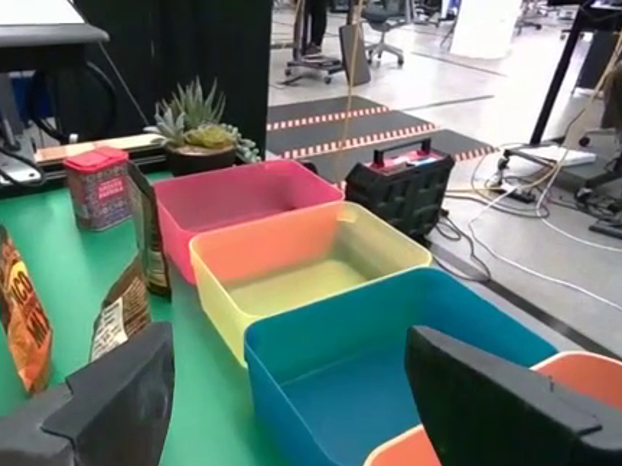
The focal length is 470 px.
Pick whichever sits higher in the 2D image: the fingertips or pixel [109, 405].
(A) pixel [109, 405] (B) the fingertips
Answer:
B
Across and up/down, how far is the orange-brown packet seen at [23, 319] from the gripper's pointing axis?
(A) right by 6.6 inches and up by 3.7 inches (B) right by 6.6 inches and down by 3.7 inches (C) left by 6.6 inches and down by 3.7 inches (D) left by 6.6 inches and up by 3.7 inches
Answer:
C
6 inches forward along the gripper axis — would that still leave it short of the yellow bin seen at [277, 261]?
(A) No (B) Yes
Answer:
B
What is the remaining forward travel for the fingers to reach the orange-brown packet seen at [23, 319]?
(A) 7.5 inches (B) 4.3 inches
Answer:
A
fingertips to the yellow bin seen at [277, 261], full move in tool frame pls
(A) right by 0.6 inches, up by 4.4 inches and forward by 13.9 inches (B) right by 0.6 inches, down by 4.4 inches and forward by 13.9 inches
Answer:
B
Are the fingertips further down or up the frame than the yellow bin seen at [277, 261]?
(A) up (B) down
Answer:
B
